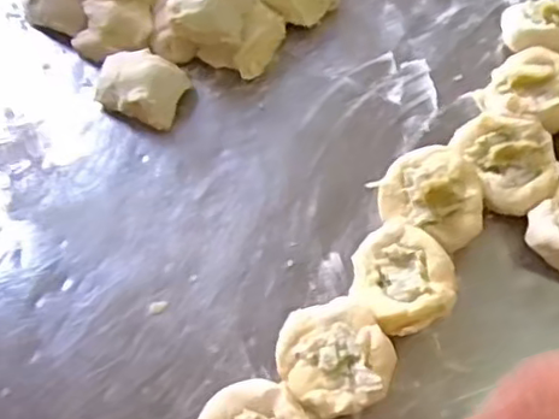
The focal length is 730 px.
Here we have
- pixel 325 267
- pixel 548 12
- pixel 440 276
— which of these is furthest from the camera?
pixel 548 12

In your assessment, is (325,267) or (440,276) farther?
(325,267)

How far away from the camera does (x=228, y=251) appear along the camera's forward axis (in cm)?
38.5

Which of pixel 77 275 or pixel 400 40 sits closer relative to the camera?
pixel 77 275

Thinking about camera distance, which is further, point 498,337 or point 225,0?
point 225,0

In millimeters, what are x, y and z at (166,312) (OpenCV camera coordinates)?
(-57, 52, 367)

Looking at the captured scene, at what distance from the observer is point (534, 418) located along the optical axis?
20.4cm

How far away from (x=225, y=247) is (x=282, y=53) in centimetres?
13.9

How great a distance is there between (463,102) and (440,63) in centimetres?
3.3

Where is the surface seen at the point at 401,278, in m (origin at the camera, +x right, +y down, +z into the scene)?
(0.058, 0.033, 0.347)

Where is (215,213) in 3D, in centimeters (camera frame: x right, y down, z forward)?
(-3.5, 0.2, 39.9)

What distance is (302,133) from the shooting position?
0.421 meters

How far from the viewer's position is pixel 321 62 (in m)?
0.448

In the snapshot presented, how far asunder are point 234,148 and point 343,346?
0.145 meters

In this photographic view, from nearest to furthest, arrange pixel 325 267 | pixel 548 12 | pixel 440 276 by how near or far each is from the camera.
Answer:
pixel 440 276
pixel 325 267
pixel 548 12

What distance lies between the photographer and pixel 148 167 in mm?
416

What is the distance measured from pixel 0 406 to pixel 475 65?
321mm

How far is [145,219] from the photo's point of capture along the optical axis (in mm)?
398

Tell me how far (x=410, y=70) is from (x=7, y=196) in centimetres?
24.4

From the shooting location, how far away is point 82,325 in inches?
14.41

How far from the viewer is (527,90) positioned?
0.390 m

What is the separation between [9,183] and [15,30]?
0.393ft

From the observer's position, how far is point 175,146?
0.423m
